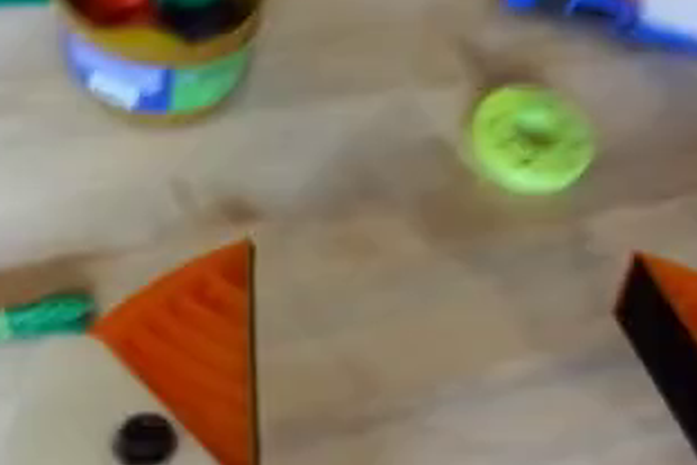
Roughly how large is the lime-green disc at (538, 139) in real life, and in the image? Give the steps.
Actual span ≈ 9.4 cm
Endpoints: (468, 139), (592, 139)
Span in the image = 592 - 468 = 124 px
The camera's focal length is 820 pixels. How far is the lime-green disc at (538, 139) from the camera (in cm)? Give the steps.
Distance = focal length * actual span / span in the image = 820 * 9.4 / 124 = 62.2 cm
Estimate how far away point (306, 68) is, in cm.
64.1
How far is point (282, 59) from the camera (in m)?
0.64
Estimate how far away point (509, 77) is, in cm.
66.5
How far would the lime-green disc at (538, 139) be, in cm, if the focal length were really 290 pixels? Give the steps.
Distance = focal length * actual span / span in the image = 290 * 9.4 / 124 = 22.0 cm
